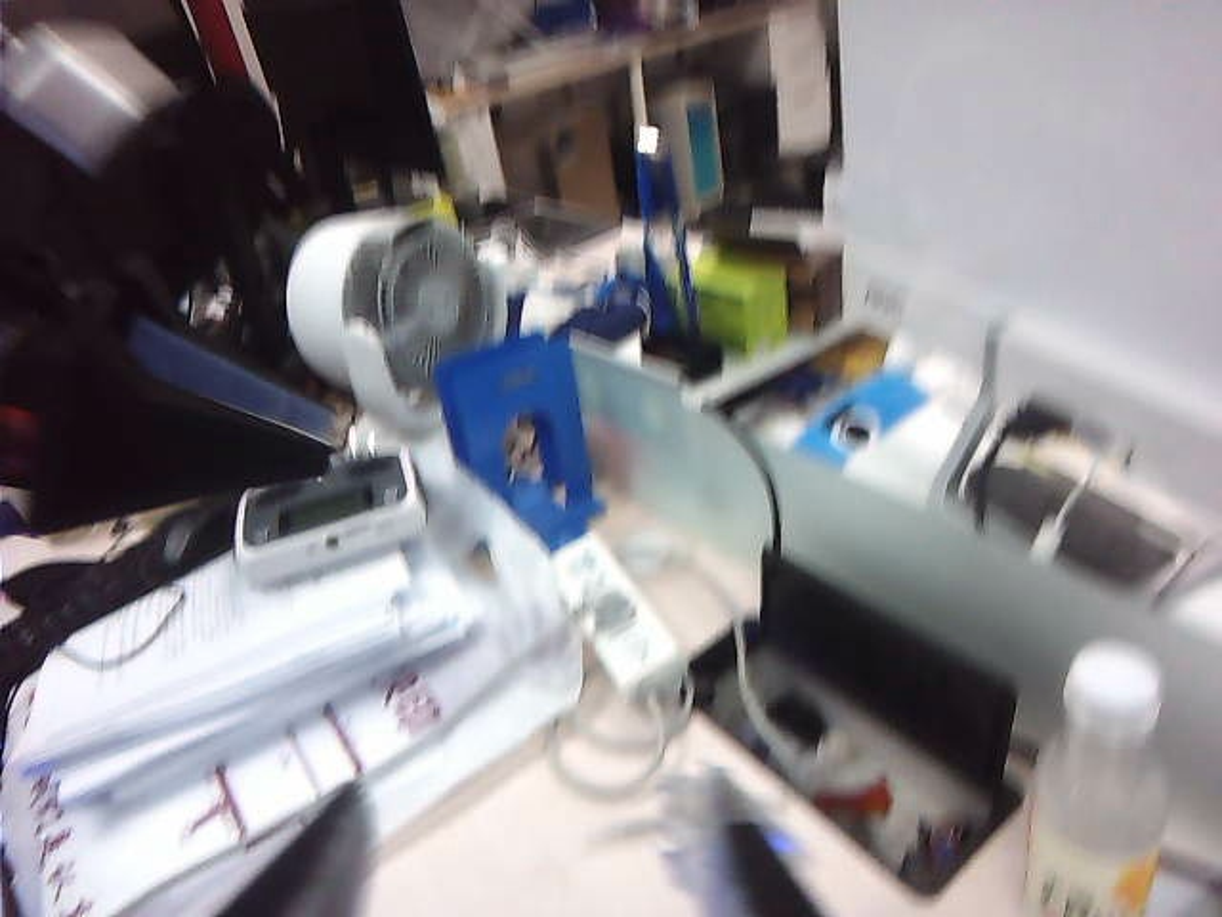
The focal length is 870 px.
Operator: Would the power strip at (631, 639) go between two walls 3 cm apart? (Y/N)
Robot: N
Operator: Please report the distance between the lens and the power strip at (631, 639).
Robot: 72.5 cm
